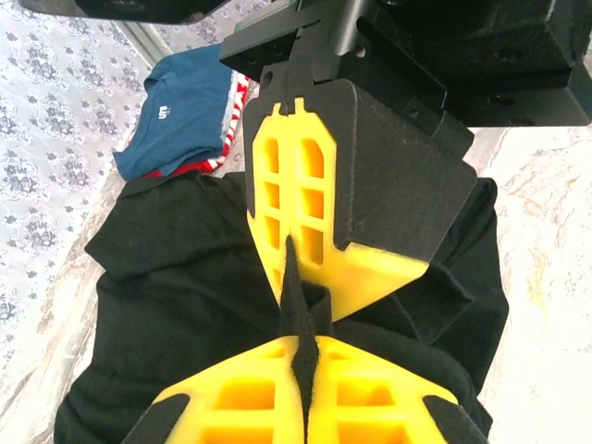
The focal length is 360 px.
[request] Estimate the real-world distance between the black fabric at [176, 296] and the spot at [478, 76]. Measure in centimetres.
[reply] 38.8 cm
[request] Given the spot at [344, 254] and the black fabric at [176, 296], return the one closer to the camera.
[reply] The spot at [344, 254]
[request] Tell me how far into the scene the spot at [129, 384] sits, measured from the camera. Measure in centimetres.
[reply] 36.7 cm
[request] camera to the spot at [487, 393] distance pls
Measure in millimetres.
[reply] 273 mm
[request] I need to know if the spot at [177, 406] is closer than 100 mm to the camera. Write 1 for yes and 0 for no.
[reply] 1
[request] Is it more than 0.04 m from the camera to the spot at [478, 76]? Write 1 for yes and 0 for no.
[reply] 1
